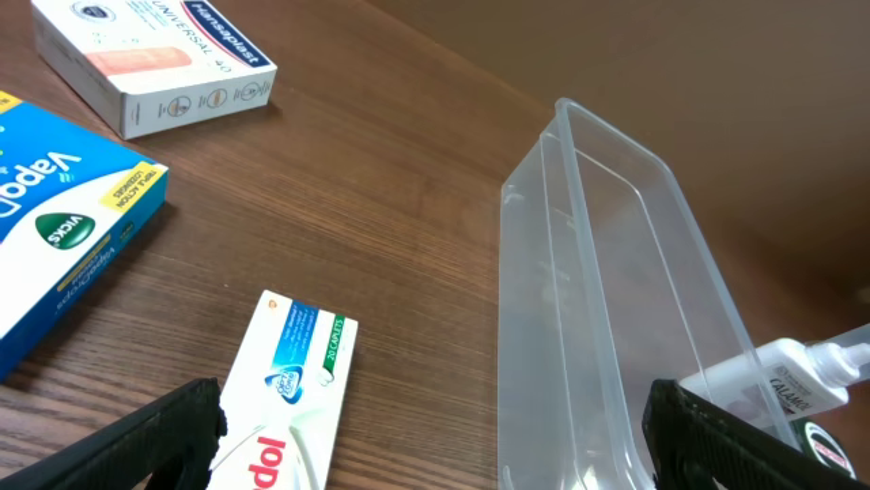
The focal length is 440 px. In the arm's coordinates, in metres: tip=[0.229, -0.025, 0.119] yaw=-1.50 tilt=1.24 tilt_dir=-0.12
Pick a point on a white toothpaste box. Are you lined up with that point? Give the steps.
White toothpaste box: pixel (282, 395)
Going straight down, the gripper lands: below the image
Offset right in the image ≈ -0.013 m
Offset up in the image ≈ 0.040 m
Image right, in the arm's axes = (cos(yaw), sin(yaw)) = (cos(-1.50), sin(-1.50)) = (0.071, -0.997)
Image up, in the arm's axes = (-sin(yaw), cos(yaw)) = (0.997, 0.071)
Move = offset right · image right + offset up · image up = -0.013 · (0.071, -0.997) + 0.040 · (0.997, 0.071) = (0.039, 0.016) m
Target = tip + move = (0.229, -0.025) + (0.039, 0.016) = (0.268, -0.009) m
Length of the move = √(0.039² + 0.016²) = 0.042 m
Lined up (within 0.02 m)? 0.042 ≥ 0.02, so no
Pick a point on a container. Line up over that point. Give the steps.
Container: pixel (620, 319)
Going straight down, the gripper lands: below the image
Offset right in the image ≈ 0.235 m
Offset up in the image ≈ 0.159 m
Image right, in the arm's axes = (cos(yaw), sin(yaw)) = (cos(-1.50), sin(-1.50)) = (0.071, -0.997)
Image up, in the arm's axes = (-sin(yaw), cos(yaw)) = (0.997, 0.071)
Move = offset right · image right + offset up · image up = 0.235 · (0.071, -0.997) + 0.159 · (0.997, 0.071) = (0.175, -0.223) m
Target = tip + move = (0.229, -0.025) + (0.175, -0.223) = (0.404, -0.248) m
Length of the move = √(0.175² + (-0.223)²) = 0.283 m
Lined up before the move (within 0.02 m)? 0.283 ≥ 0.02, so no
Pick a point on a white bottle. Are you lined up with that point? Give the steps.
White bottle: pixel (808, 373)
Going straight down, the gripper lands: below the image
Offset right in the image ≈ 0.318 m
Offset up in the image ≈ 0.101 m
Image right, in the arm's axes = (cos(yaw), sin(yaw)) = (cos(-1.50), sin(-1.50)) = (0.071, -0.997)
Image up, in the arm's axes = (-sin(yaw), cos(yaw)) = (0.997, 0.071)
Move = offset right · image right + offset up · image up = 0.318 · (0.071, -0.997) + 0.101 · (0.997, 0.071) = (0.123, -0.310) m
Target = tip + move = (0.229, -0.025) + (0.123, -0.310) = (0.352, -0.335) m
Length of the move = √(0.123² + (-0.310)²) = 0.334 m
Lined up (within 0.02 m)? 0.334 ≥ 0.02, so no
